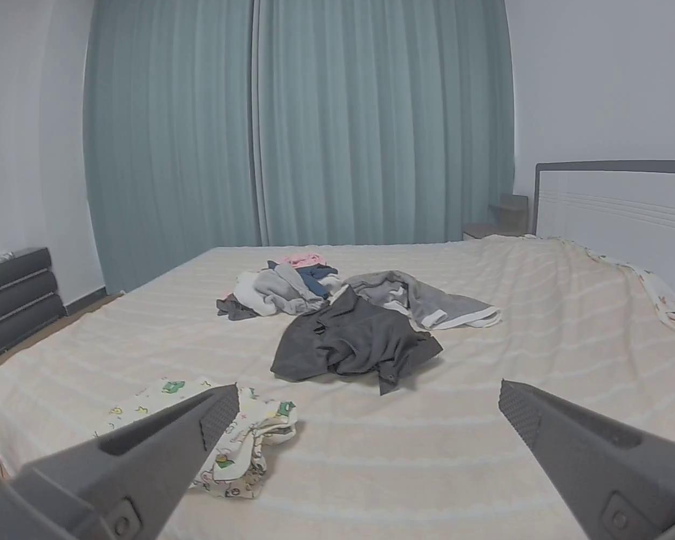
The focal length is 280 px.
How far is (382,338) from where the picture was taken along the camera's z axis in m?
0.471

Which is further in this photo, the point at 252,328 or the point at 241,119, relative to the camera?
the point at 241,119

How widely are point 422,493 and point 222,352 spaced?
0.501m

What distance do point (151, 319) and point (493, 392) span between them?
921mm

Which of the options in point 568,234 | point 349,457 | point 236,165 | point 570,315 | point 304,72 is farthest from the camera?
point 236,165

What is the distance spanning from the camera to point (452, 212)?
1758mm

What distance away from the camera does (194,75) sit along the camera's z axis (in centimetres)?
155.8

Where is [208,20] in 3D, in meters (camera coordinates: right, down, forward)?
(-0.944, -1.693, 1.415)

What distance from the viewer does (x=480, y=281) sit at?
89.4 cm

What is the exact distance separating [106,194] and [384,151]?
2.194m

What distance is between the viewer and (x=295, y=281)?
81.7cm

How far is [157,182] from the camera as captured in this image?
1.831 m

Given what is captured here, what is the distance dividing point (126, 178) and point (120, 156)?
181 mm

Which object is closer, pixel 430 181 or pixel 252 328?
pixel 252 328

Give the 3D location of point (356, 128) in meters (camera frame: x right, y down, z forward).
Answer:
(0.107, -0.876, 1.607)

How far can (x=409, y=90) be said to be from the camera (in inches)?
59.32

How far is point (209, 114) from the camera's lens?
1.645m

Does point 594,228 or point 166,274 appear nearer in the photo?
point 594,228

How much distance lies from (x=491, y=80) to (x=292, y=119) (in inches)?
52.89

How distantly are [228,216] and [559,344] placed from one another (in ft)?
6.293

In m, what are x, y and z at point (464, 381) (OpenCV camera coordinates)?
(0.228, 0.207, 0.466)

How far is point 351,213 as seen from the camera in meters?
1.775

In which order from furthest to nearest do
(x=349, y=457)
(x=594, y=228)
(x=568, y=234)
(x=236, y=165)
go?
(x=236, y=165), (x=568, y=234), (x=594, y=228), (x=349, y=457)
